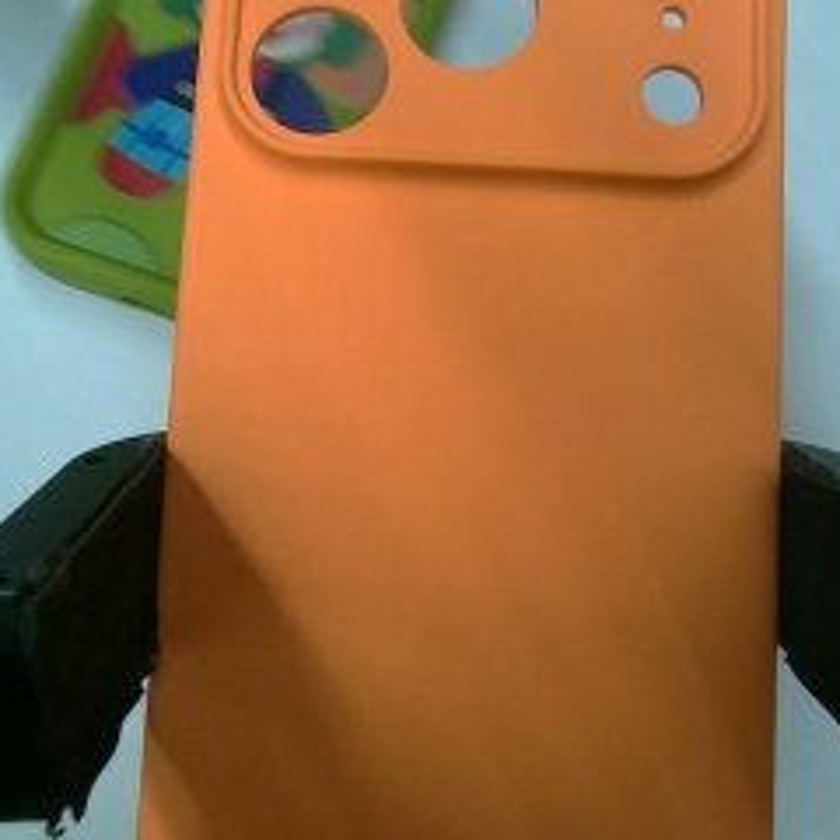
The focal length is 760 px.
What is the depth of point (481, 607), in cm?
8.0
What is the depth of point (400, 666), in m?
0.080
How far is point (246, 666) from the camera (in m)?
0.080
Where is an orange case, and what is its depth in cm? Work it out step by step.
Location: (474, 467)
Edge pixels: (173, 414), (778, 425)
Apparent size = √((778 − 173)² + (425 − 414)²) = 605 px
Physical size ≈ 6.5 cm
Distance from the camera = focal length × physical size / apparent size = 760 × 6.5 / 605 = 8.2 cm
